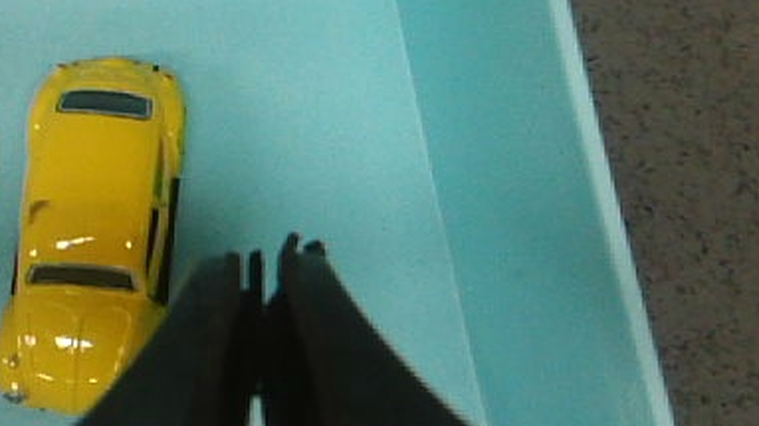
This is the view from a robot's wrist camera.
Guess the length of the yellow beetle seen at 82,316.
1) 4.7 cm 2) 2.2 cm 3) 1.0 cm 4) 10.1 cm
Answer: 4)
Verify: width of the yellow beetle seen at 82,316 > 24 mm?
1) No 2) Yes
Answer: 2)
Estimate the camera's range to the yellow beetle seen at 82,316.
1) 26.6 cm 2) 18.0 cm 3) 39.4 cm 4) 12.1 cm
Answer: 1)
